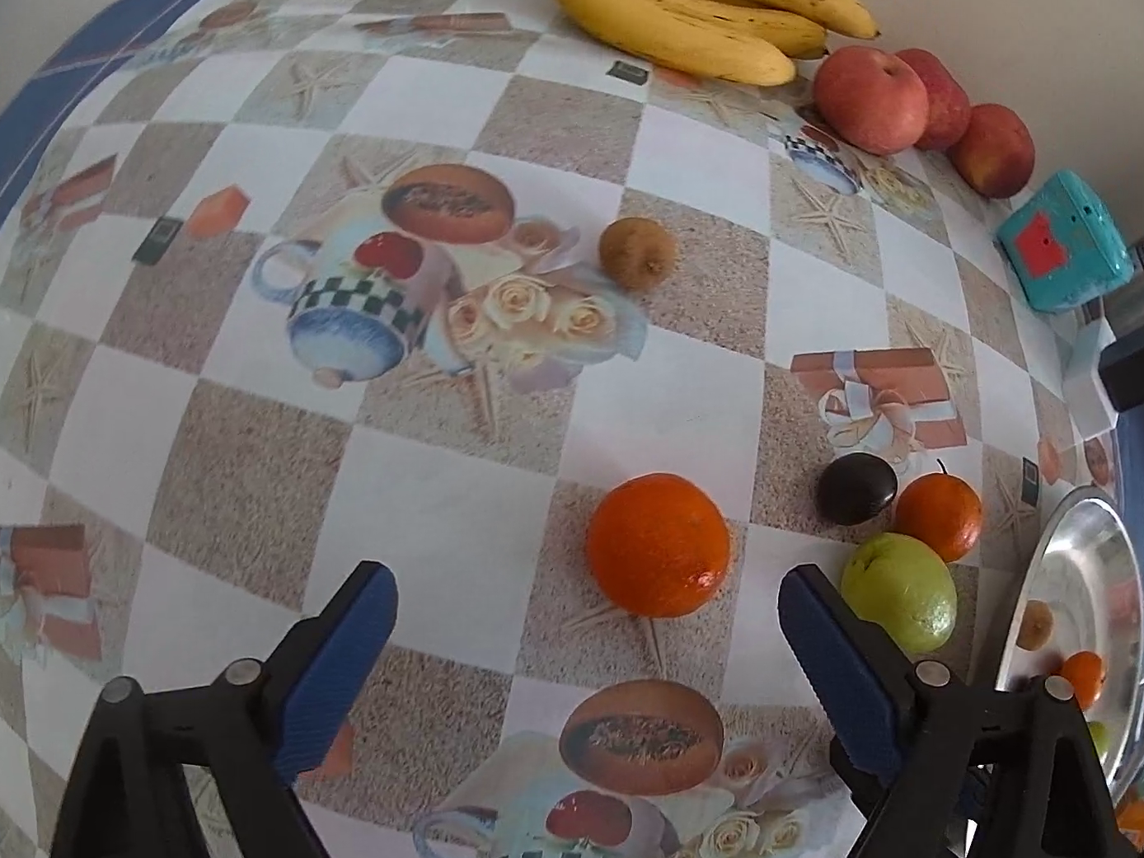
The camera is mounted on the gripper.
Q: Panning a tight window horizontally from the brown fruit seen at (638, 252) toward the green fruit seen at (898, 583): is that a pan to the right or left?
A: Right.
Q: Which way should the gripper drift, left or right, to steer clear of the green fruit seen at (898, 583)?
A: Left.
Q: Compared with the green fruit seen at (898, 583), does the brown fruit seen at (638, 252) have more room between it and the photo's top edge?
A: No.
